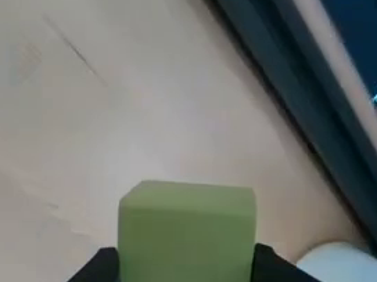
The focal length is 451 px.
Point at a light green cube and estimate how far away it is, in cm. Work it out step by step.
Position in the image: (187, 271)
Opposite edges: (118, 252), (251, 260)
Apparent size = √((251 − 118)² + (260 − 252)²) = 133 px
True size ≈ 2.9 cm
Depth = focal length × true size / apparent size = 451 × 2.9 / 133 = 9.8 cm
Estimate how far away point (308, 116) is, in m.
0.18
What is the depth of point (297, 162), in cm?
20.0
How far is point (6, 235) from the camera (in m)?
0.18
